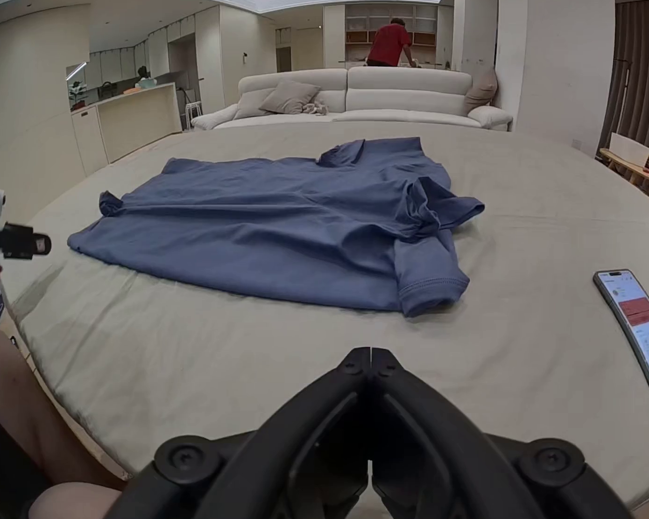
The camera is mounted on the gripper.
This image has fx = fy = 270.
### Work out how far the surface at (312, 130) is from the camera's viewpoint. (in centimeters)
81.0 centimeters

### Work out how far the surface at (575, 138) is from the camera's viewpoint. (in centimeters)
116.6 centimeters

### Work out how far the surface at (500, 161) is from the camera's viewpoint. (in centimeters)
48.8 centimeters

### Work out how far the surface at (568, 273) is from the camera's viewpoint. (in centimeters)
21.3 centimeters

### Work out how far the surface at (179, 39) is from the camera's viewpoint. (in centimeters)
352.7 centimeters

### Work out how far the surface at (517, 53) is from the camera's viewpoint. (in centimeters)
107.2 centimeters

